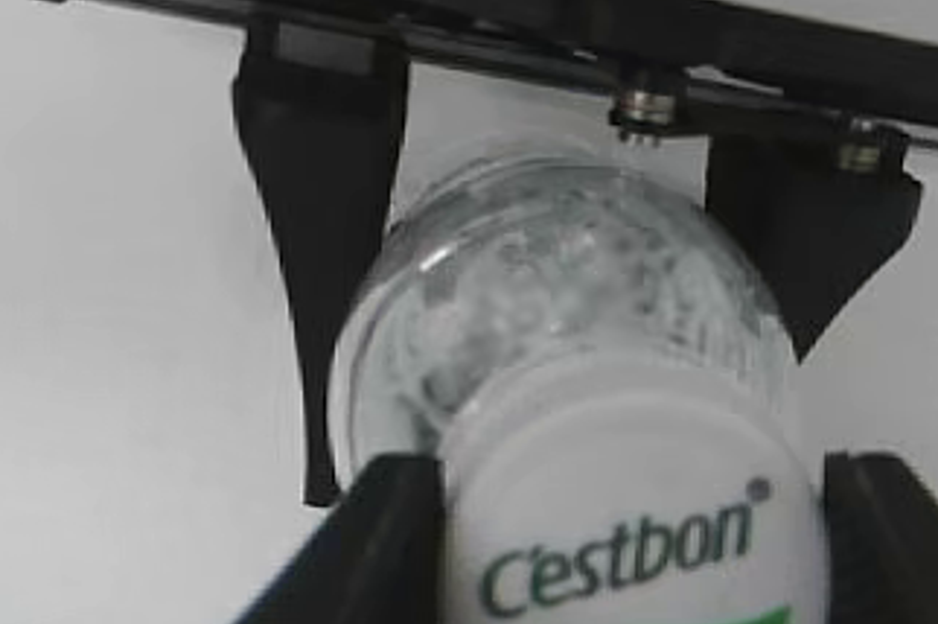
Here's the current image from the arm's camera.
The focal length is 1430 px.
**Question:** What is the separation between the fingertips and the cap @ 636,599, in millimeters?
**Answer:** About 14 mm

